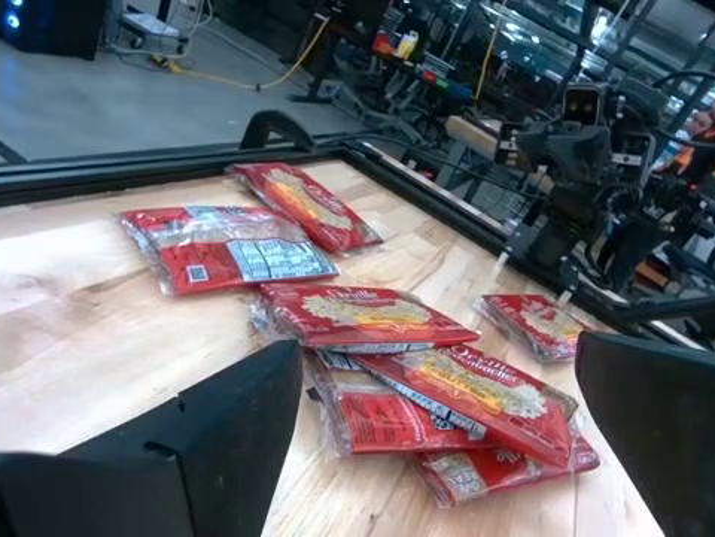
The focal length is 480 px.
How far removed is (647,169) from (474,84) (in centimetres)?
403.7

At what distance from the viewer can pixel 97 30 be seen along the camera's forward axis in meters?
3.18

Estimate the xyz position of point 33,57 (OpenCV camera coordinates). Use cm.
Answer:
(-183.2, -119.6, 286.5)

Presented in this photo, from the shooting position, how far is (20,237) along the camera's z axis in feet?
1.08

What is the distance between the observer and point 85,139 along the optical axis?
2315mm

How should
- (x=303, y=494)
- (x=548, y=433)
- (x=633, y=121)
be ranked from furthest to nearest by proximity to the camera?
(x=633, y=121) → (x=548, y=433) → (x=303, y=494)

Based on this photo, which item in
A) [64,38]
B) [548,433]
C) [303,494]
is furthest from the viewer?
[64,38]

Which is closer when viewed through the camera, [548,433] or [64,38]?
[548,433]

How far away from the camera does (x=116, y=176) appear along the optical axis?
429 millimetres

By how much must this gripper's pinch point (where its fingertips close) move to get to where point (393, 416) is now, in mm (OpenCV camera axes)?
(5, 72, 191)

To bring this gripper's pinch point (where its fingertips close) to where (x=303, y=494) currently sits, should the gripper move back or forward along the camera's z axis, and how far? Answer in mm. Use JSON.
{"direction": "forward", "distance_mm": 147}

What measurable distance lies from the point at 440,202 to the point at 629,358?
2.427ft

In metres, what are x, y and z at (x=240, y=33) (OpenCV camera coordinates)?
(-1.170, -2.366, 4.958)

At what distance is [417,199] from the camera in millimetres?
773

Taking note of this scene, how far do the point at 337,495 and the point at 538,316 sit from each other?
37.7cm

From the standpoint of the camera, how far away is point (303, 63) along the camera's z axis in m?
4.74

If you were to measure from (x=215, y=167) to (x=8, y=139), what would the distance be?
1987 millimetres

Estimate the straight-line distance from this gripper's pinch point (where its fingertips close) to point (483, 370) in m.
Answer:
0.27

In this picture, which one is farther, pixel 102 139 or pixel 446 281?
pixel 102 139

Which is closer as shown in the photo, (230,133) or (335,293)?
(335,293)

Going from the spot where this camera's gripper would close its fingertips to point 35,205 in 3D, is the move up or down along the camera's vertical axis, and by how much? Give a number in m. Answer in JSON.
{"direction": "up", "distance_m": 0.066}

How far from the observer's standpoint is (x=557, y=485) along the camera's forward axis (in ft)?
1.14

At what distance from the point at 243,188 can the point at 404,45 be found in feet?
13.22

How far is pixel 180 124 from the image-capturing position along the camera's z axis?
297.2cm

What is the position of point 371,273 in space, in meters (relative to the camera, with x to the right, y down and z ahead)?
(0.016, 0.006, 0.508)

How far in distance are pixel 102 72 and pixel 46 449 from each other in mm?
3492

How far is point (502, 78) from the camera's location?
13.672ft
